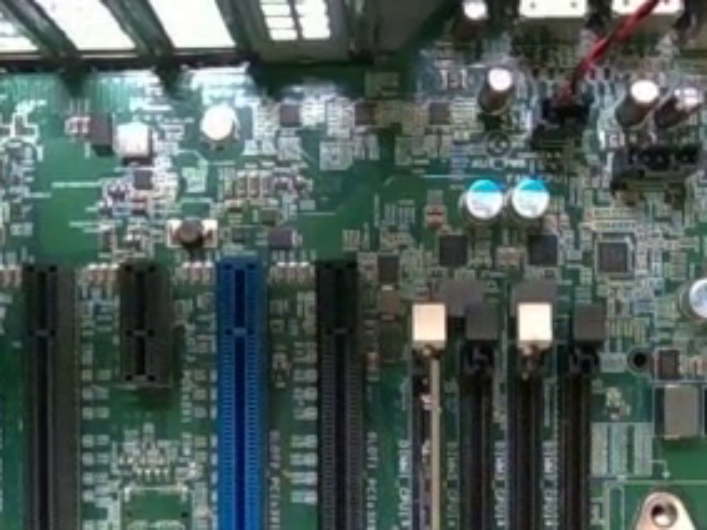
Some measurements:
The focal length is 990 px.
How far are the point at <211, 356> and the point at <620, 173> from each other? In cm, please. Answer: 9.4
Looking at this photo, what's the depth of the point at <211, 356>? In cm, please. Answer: 21.1
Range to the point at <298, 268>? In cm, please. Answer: 21.2
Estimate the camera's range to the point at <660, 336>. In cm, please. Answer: 20.8
